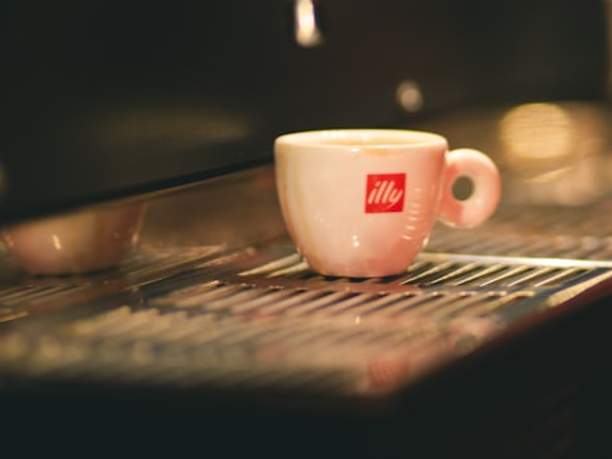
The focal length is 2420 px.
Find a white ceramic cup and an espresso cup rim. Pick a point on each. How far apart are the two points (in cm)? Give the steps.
White ceramic cup: at (377, 195), depth: about 86.6 cm
Espresso cup rim: at (361, 138), depth: about 90.6 cm
Difference in the image plane: about 2.1 cm
Depth difference = 90.6 - 86.6 = 4.0 cm
Total distance = sqrt(difference in the image plane^2 + depth difference^2) = sqrt(2.1^2 + 4.0^2) = 4.5 cm
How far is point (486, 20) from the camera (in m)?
1.153
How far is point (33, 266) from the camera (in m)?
0.876
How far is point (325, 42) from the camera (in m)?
0.997
